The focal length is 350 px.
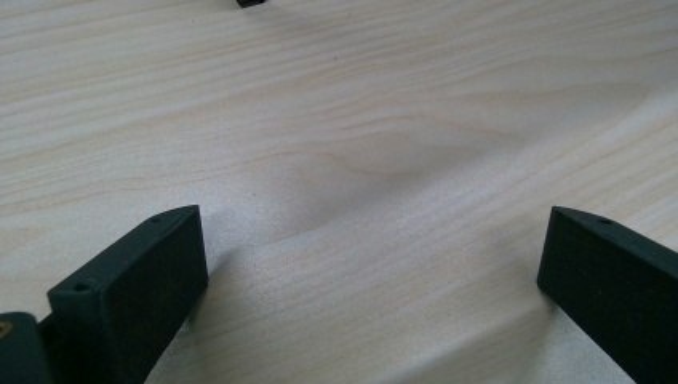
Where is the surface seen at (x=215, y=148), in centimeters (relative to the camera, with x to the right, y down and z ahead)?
(-5.5, -2.0, 15.3)

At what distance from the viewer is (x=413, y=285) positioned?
12.7cm

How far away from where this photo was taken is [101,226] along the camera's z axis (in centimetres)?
13.6

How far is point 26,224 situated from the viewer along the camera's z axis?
136mm

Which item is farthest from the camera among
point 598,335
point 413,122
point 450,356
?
point 413,122

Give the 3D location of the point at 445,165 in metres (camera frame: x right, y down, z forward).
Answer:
(0.046, -0.012, 0.151)

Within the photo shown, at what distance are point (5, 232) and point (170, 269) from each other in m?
0.107

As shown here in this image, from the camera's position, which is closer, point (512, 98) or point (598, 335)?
point (598, 335)

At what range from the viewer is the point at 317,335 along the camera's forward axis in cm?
11.9

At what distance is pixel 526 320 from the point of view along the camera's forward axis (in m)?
0.122

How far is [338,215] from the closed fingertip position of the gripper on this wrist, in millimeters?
28

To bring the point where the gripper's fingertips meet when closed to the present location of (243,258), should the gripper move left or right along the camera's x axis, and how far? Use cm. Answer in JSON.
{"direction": "left", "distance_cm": 4.5}

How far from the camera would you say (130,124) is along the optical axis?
15.9 centimetres

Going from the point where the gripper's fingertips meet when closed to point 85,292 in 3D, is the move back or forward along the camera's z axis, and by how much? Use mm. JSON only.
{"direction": "back", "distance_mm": 56}

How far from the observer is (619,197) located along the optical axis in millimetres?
145

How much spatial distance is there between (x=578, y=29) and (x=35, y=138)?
27.9 cm

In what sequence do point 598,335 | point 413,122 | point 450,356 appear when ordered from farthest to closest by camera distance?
point 413,122 > point 450,356 > point 598,335

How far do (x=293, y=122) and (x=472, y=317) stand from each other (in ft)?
0.358

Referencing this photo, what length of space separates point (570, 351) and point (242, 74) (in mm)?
175

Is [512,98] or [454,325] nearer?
[454,325]

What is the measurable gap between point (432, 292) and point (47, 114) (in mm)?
190

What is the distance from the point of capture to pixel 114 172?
5.79 inches

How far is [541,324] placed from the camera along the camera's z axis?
12.1 centimetres

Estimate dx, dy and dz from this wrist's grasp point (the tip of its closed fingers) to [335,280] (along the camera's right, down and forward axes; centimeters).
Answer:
(-1.1, 2.5, 1.4)

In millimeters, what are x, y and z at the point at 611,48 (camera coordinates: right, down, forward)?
(145, -76, 183)

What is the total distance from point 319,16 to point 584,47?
0.471 ft

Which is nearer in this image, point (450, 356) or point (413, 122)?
point (450, 356)
